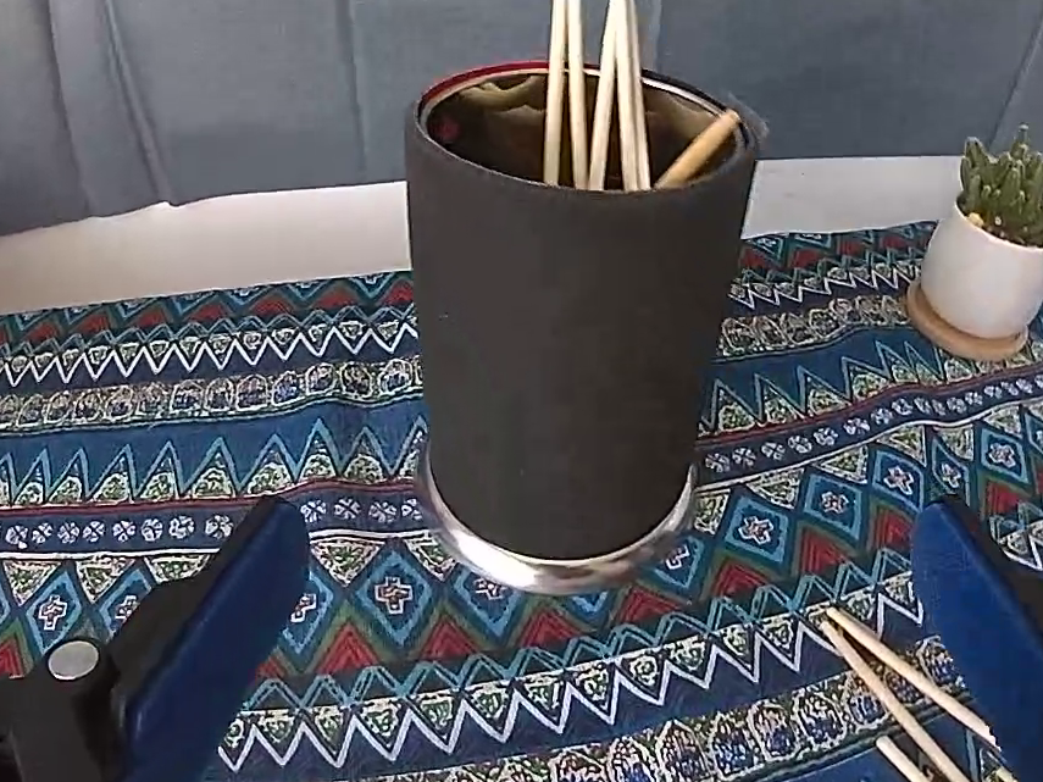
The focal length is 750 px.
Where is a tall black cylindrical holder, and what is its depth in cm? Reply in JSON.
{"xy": [571, 315], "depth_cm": 20.2}
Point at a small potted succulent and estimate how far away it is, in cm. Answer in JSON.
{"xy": [991, 254], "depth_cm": 37.3}
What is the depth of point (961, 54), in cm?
54.9
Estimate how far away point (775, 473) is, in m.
0.324
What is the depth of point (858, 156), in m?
0.583
